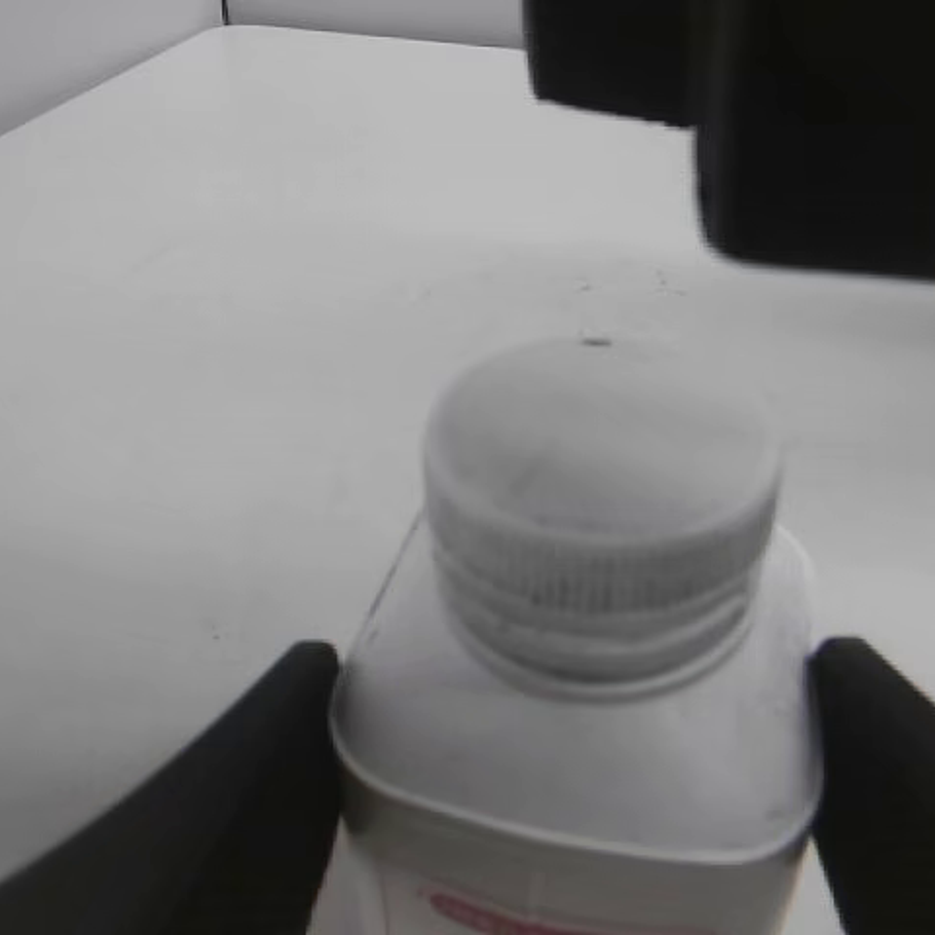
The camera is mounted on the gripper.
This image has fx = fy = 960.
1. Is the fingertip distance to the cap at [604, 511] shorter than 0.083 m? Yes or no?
yes
